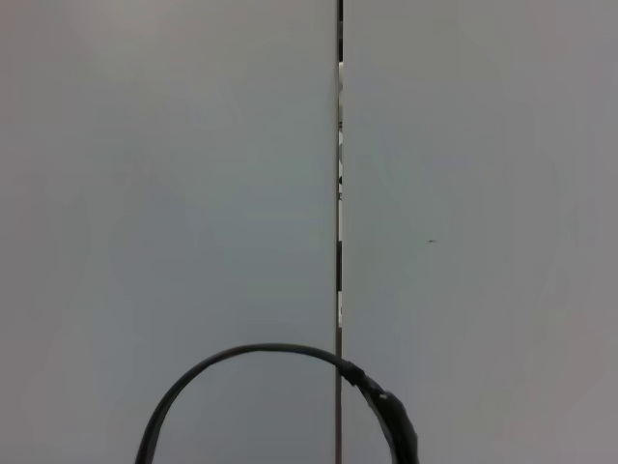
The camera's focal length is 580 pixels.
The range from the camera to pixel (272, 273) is 50 cm.
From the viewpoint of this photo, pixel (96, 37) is 53 cm away.
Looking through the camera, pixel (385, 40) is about 50 cm away.
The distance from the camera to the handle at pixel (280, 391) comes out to 49 cm.
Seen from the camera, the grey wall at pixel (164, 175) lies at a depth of 51 cm.
